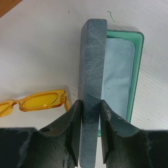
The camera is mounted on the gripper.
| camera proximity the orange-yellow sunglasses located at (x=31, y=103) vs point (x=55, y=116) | orange-yellow sunglasses located at (x=31, y=103) |
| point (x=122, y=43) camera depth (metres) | 0.190 |
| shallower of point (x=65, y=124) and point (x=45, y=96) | point (x=65, y=124) |
